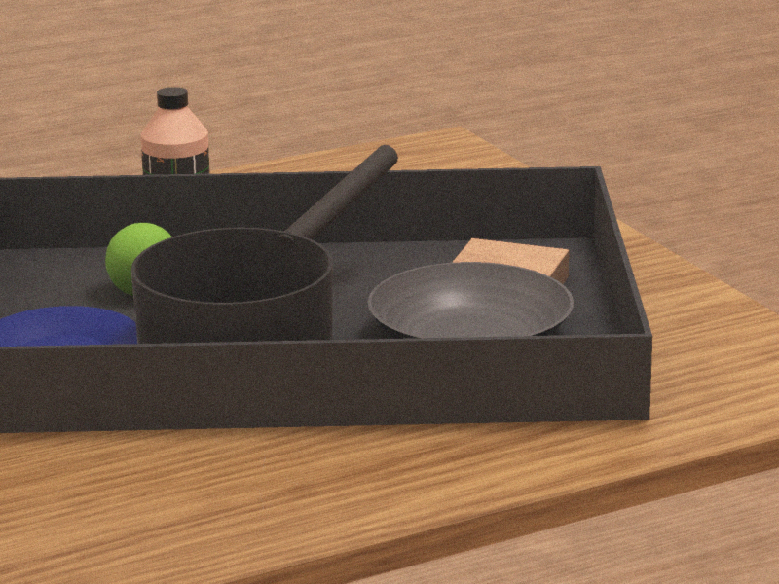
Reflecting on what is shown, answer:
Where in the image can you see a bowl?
(469,302)

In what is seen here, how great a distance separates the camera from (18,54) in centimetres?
564.9

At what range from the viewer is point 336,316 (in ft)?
6.902

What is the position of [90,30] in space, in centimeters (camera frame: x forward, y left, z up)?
(583.0, 74.7, 65.3)

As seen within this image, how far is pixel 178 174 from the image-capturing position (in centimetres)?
224.2

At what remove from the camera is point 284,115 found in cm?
520.8

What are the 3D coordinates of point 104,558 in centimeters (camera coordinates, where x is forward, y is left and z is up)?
(171.1, 20.9, -19.5)

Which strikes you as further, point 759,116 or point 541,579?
point 759,116

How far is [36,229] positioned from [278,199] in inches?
9.30

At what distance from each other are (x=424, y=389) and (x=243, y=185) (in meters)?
0.427

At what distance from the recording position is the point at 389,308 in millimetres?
2066

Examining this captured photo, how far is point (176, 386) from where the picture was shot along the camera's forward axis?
188.9 cm

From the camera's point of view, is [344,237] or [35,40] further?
[35,40]

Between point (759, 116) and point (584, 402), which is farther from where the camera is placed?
point (759, 116)

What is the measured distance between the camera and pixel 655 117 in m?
5.165

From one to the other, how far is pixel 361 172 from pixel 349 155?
39.5 centimetres

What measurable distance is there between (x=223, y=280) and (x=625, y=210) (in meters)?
2.655

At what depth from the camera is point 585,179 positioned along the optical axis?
224.8 cm
